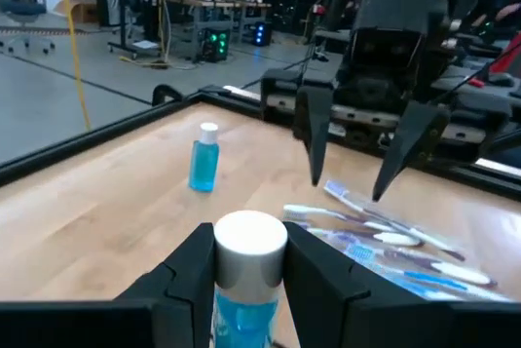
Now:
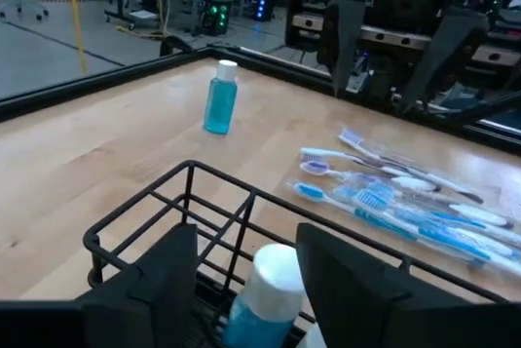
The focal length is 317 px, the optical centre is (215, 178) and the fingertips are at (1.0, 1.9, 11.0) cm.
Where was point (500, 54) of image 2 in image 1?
[464, 133]
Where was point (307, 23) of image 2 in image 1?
[281, 103]
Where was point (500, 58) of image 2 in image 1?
[466, 137]
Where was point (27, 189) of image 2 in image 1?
[9, 268]
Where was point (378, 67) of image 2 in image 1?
[353, 140]
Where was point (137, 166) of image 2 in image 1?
[121, 234]
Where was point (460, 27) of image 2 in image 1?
[424, 115]
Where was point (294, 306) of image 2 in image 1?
out of view
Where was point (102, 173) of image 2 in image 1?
[85, 245]
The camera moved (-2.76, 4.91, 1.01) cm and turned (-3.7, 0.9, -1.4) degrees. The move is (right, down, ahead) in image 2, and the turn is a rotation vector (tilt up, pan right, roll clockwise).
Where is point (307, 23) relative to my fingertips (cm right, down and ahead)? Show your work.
In image 1: (281, 103)
Lens distortion: small
Corrected for the turn = (281, 103) rotated by (3.7, -0.9, 1.4) degrees = (279, 83)
Shift in y = 83 - 23 = 60 px
Pixels from centre = 83 - 178 = -95 px
Depth = (focal length * move down - pixels from centre * move ahead) / shift = (317 * 4.91 - (-95) * 1.01) / 60 = (1556.47 - (-95.95)) / 60 = 1652.42 / 60 = 27.5 cm
Right of the camera = (x - centre x) * depth / focal length = (307 - 215) * 27.5 / 317 = 8.0 cm
Down from the camera = (y - centre y) * depth / focal length = (23 - 178) * 27.5 / 317 = -13.4 cm
Offset = (right, down, depth) - fingertips = (8.0, -13.4, 27.5) - (1.0, 1.9, 11.0) = (7.0, -15.3, 16.5) cm
If I closed now, would that point be between the fingertips? no
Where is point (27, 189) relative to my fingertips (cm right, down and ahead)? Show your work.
In image 1: (9, 268)
Lens distortion: small
Corrected for the turn = (9, 268) rotated by (3.7, -0.9, 1.4) degrees = (3, 242)
Shift in y = 242 - 189 = 53 px
Pixels from centre = 242 - 178 = 64 px
Depth = (focal length * move down - pixels from centre * move ahead) / shift = (317 * 4.91 - 64 * 1.01) / 53 = (1556.47 - 64.64) / 53 = 1491.83 / 53 = 28.1 cm
Right of the camera ≈ -16.9 cm
Down from the camera ≈ 1.0 cm
Offset = (right, down, depth) - fingertips = (-16.9, 1.0, 28.1) - (1.0, 1.9, 11.0) = (-17.9, -0.9, 17.1) cm
If I closed now, would that point be between the fingertips? no
